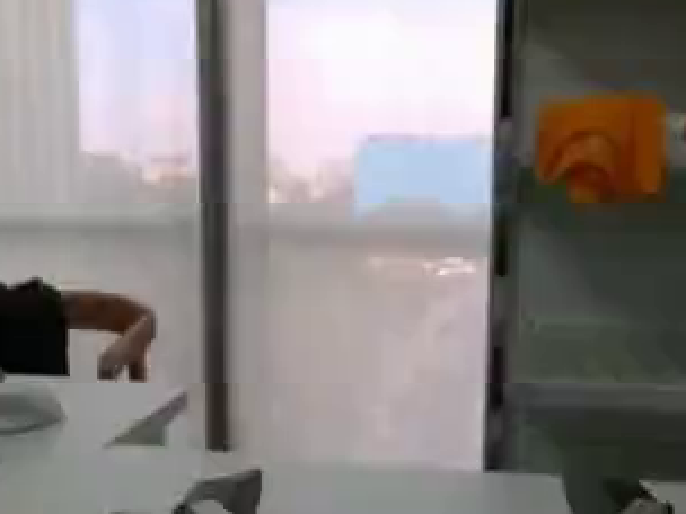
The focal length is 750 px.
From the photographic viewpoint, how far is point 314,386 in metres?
1.87

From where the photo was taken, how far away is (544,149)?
3.642ft

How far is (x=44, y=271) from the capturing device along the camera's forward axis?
2.03 meters

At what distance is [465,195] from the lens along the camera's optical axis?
5.716 ft

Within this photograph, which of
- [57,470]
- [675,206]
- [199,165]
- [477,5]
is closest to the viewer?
[57,470]

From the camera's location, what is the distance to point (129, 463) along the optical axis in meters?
0.64

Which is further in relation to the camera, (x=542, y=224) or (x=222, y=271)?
(x=222, y=271)

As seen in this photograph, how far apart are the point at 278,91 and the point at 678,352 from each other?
1.09m

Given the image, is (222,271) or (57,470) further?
(222,271)

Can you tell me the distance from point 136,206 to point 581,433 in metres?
1.22

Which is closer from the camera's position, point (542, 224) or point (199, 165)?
point (542, 224)

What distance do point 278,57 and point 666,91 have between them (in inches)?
34.98

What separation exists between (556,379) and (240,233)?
979 mm

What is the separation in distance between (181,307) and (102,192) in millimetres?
364

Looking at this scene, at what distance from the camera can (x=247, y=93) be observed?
185.7cm

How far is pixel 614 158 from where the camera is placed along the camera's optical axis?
3.513ft

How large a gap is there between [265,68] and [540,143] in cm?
91.8

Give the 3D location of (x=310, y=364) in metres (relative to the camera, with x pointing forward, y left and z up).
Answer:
(1.867, 0.081, -0.271)

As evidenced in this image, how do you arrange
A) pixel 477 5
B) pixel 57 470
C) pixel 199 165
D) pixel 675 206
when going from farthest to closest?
pixel 199 165, pixel 477 5, pixel 675 206, pixel 57 470

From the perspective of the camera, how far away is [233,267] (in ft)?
6.22

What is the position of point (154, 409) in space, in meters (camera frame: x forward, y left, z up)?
(0.792, 0.200, -0.163)

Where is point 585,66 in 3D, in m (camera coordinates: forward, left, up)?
(1.479, -0.481, 0.376)

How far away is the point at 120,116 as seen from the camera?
194.5 centimetres
